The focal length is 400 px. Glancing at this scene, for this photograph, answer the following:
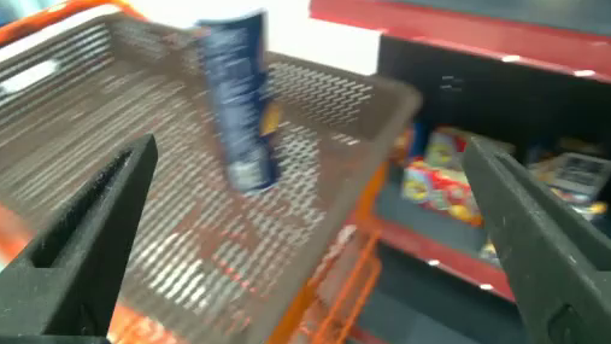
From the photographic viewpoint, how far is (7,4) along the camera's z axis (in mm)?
1405

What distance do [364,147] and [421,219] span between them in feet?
1.201

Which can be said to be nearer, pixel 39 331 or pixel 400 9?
pixel 39 331

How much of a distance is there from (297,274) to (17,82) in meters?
0.515

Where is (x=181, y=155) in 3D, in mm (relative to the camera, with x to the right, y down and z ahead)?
(-170, -23, 533)

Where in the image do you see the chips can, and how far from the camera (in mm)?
(240, 101), 362 mm

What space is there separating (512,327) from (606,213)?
0.408 metres

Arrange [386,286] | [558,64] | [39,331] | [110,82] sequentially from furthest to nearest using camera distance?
[386,286] > [110,82] > [558,64] > [39,331]

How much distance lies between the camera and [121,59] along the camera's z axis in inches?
26.07

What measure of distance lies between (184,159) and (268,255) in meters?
0.189

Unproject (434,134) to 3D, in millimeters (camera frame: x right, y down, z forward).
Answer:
(256, -74, 805)

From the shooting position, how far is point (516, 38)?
0.470 metres

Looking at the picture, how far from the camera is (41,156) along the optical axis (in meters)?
0.534

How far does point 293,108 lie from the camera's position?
0.554 m

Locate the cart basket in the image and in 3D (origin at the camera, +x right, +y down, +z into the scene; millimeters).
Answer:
(1,82), at (-429, -126, 528)

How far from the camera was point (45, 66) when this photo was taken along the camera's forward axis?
22.36 inches

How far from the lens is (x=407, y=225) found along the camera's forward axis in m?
0.813

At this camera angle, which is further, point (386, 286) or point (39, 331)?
point (386, 286)

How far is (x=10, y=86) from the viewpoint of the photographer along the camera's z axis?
538 mm
